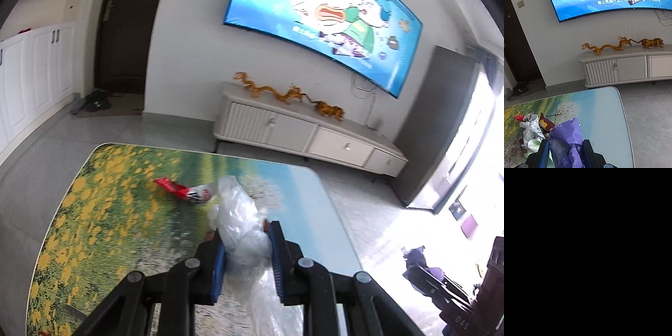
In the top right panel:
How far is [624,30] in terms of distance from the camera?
1.23 metres

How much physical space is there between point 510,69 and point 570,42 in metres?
1.61

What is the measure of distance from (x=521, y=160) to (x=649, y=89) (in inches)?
50.82

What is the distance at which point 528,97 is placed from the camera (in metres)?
1.70

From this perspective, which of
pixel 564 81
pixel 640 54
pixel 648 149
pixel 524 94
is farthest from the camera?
pixel 524 94

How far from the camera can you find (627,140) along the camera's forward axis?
0.854 feet

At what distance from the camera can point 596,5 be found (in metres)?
1.09

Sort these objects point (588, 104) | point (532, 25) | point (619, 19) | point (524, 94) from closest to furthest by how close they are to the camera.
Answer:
point (588, 104), point (619, 19), point (532, 25), point (524, 94)

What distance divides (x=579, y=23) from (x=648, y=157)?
51.20 inches

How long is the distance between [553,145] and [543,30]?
146.4 cm

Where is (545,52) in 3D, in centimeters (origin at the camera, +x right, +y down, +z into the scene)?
(-48.5, -39.6, 144.1)

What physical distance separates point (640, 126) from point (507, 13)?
256.2 cm

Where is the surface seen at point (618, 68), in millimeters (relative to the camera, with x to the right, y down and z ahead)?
(289, -149, 1156)

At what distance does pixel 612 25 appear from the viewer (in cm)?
121.8

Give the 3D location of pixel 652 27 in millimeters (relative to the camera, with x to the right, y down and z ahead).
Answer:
(734, -653, 1185)

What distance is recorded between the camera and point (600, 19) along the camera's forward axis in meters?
1.20

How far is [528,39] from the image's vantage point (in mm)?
1384

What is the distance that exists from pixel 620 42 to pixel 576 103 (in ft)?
3.24

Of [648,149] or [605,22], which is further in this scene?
[605,22]

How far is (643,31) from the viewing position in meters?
1.21

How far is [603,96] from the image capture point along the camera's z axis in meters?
0.44

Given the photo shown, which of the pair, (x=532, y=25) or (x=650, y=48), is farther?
(x=532, y=25)

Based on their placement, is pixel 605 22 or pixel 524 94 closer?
pixel 605 22
